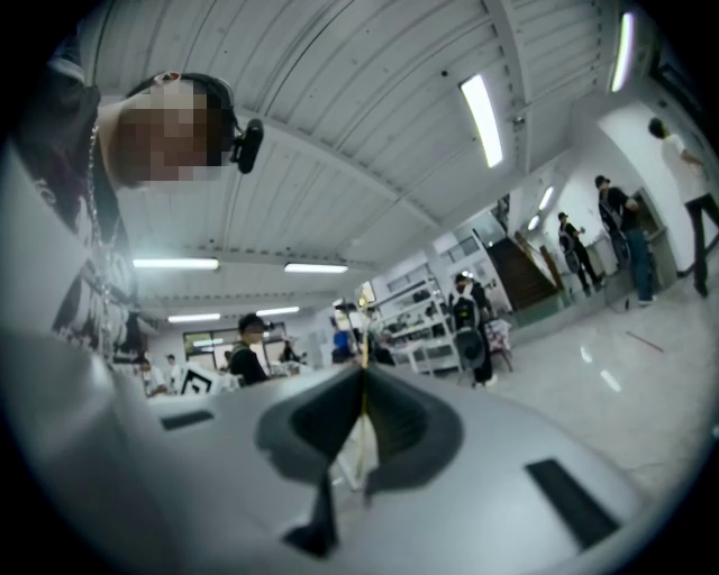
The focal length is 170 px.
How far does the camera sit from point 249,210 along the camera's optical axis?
1.679m

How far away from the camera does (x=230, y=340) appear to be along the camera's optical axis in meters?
4.369

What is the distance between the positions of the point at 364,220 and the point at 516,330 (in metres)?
3.349

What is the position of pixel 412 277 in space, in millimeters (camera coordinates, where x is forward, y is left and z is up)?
(4472, -1316, 128)

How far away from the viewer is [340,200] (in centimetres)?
208.0

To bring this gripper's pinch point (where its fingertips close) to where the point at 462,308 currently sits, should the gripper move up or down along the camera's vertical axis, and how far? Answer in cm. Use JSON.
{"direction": "down", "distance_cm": 25.4}

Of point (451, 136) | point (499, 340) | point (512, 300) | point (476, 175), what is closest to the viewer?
point (451, 136)

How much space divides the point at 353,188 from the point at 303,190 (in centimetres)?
60.5

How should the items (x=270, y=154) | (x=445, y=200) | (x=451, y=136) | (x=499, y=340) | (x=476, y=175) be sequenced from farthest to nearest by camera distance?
(x=445, y=200) > (x=476, y=175) > (x=499, y=340) > (x=451, y=136) > (x=270, y=154)

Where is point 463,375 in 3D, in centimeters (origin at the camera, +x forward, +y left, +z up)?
(234.6, -163.5, -154.0)

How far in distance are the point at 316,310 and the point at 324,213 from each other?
3789 millimetres

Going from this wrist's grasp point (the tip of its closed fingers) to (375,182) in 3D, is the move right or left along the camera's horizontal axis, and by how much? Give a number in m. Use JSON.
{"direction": "right", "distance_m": 0.131}

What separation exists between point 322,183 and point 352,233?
3.904ft

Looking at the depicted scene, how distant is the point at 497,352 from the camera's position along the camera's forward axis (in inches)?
75.67

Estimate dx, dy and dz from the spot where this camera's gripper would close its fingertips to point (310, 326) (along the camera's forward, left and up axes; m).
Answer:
(4.955, 1.681, -1.318)

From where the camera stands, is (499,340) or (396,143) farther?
(499,340)

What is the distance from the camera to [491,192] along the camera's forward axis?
8.217 ft

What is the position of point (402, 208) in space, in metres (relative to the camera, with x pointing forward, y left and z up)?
(2.622, -0.634, 1.232)

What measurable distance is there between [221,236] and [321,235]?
4.857 feet

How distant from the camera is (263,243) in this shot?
7.532ft

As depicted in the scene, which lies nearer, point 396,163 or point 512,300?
point 396,163

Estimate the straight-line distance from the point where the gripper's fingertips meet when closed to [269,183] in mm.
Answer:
2011

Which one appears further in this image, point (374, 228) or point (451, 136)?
point (374, 228)

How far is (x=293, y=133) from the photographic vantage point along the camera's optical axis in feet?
3.299

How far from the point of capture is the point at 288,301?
4.407m

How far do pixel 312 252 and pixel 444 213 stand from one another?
8.951 ft

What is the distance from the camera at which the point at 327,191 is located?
6.132 ft
